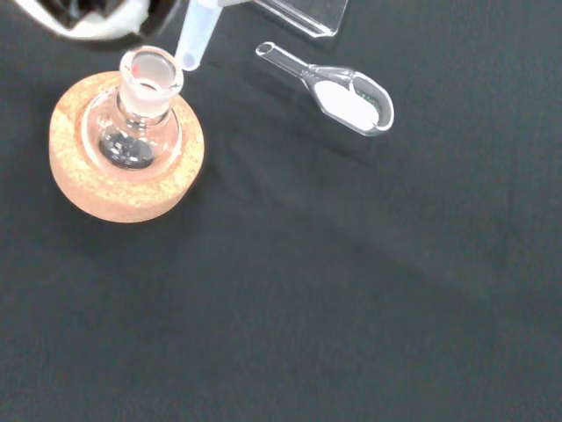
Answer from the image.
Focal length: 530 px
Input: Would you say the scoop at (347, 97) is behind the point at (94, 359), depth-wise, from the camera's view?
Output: yep
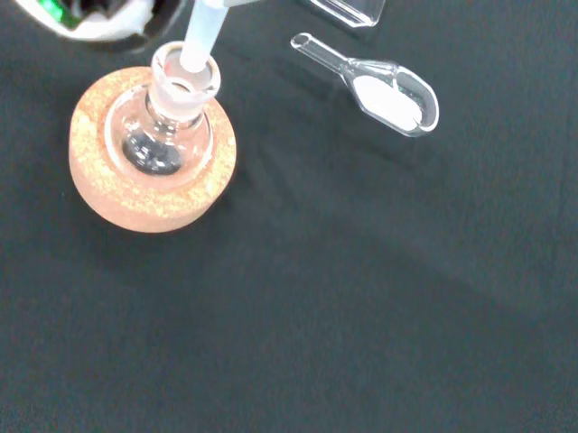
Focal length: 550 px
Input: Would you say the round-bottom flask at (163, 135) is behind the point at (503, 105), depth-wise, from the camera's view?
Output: nope
